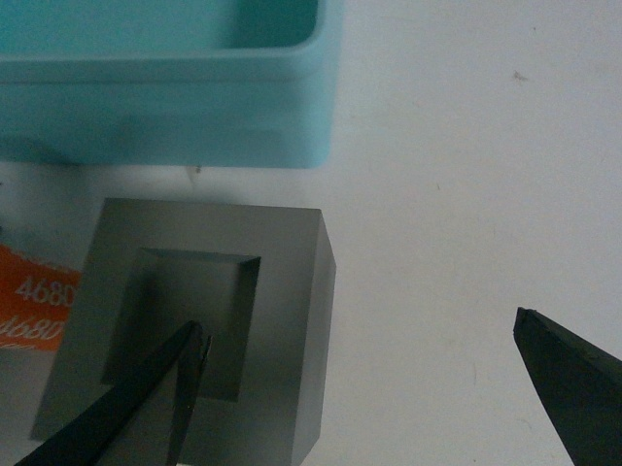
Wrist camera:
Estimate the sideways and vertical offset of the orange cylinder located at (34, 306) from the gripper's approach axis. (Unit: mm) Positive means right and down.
[-138, 49]
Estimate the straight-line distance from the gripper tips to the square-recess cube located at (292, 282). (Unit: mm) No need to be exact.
43
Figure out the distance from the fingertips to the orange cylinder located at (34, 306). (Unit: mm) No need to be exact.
160
